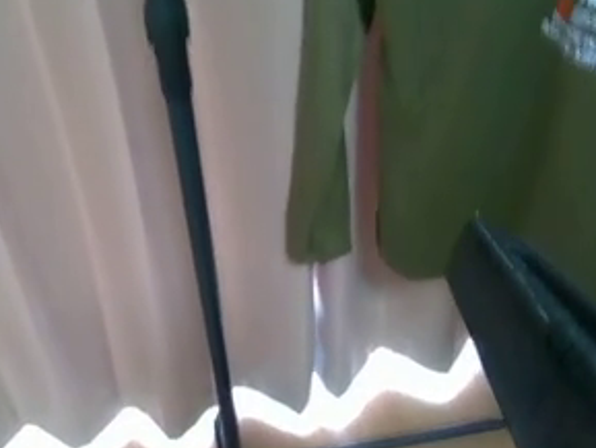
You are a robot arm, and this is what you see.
What depth would a depth sensor at the camera report for the surface at (355, 246) in cm? Number only.
95.7

Could you estimate how far the surface at (328, 374) is from the camera in cm? Number only.
115.6

Is the surface at (133, 106) or the surface at (555, 157) the nearer one?
surface at (555, 157)

The surface at (1, 36) vs the surface at (77, 366): is the first one nearer the camera? Return a boolean.
True

How far into the scene is the surface at (302, 246), counting from the camera in cm? Number only.
88.1

